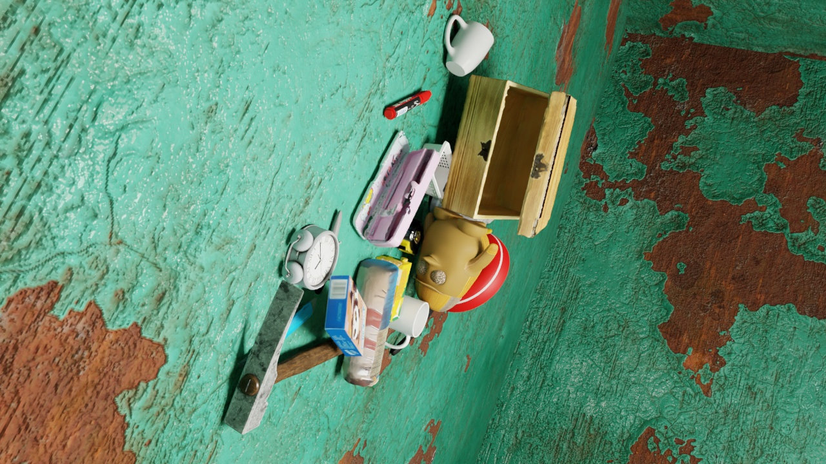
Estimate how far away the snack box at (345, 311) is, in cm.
94.1
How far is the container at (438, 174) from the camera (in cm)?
120.7
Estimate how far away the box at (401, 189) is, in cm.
103.6
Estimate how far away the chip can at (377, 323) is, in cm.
108.9
